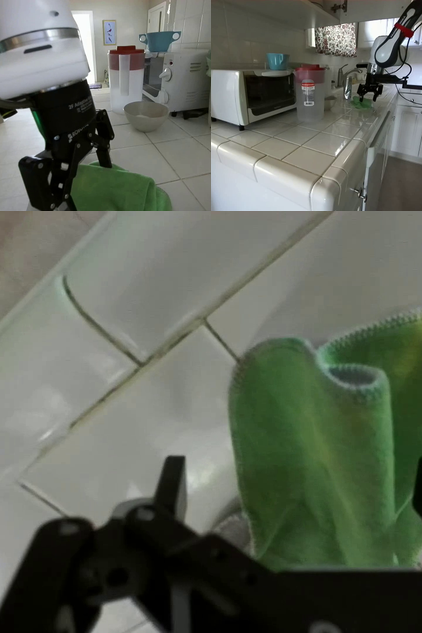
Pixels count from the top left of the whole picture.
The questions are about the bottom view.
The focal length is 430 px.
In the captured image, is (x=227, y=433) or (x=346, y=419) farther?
(x=227, y=433)

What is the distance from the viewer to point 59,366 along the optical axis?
0.165 metres

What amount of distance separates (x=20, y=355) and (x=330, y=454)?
121 millimetres

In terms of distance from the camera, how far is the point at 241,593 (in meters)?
0.081

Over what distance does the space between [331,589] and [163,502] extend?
55 millimetres

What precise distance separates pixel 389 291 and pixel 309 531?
10.0 cm

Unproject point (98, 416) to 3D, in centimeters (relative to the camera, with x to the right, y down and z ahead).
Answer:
(-4.6, -0.2, 17.7)

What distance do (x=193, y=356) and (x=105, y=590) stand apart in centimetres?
8.8

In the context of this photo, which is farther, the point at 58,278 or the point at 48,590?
the point at 58,278

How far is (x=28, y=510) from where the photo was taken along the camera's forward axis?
0.203m

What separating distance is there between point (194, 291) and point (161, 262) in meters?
0.015

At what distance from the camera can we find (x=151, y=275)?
5.82 inches

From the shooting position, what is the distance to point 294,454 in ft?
0.560

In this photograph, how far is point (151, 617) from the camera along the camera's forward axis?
4.36 inches

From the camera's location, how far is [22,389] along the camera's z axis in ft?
0.559

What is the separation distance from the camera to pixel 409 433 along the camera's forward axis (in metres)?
0.167

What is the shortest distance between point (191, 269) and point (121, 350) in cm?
4.0

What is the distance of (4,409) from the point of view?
0.573 feet

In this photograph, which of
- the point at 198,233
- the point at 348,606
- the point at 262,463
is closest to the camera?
the point at 348,606

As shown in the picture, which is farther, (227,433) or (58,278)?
(227,433)

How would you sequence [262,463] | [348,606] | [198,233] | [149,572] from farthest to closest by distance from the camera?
1. [262,463]
2. [198,233]
3. [149,572]
4. [348,606]

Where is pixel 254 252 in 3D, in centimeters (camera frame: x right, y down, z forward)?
(1.4, -5.7, 14.4)

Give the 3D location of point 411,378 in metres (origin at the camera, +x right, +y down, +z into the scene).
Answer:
(0.076, -0.016, 0.161)
